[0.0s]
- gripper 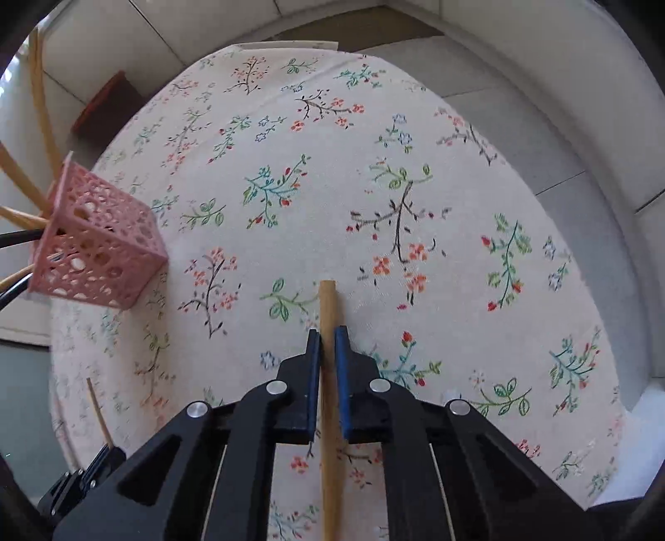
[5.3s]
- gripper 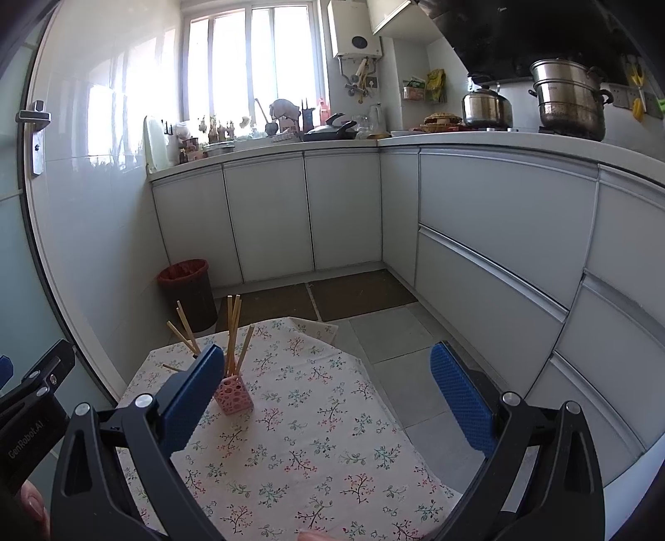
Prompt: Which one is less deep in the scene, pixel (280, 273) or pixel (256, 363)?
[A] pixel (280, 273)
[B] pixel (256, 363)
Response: B

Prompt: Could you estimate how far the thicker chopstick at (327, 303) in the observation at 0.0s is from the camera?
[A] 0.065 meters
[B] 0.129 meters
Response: B

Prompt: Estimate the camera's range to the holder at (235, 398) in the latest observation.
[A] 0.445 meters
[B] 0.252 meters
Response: A

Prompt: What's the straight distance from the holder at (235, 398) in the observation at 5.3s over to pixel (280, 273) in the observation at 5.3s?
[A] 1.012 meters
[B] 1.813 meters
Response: A

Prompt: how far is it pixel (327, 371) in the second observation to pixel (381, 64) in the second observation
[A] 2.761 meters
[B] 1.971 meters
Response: B

